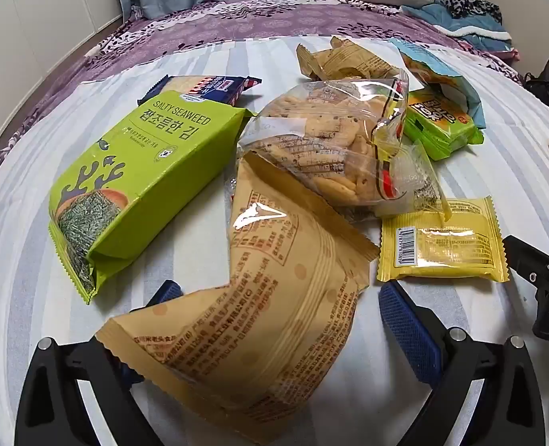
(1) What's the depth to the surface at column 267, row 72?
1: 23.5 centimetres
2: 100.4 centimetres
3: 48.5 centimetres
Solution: 1
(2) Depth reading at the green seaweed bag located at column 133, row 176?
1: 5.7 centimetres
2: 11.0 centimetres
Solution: 2
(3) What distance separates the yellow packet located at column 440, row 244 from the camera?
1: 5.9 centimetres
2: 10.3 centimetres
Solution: 2
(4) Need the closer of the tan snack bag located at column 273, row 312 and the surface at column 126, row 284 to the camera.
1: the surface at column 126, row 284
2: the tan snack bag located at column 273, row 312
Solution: 2
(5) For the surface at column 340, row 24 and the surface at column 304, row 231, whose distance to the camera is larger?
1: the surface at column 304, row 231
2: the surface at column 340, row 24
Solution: 2
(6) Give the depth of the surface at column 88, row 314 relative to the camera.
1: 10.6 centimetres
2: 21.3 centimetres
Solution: 1
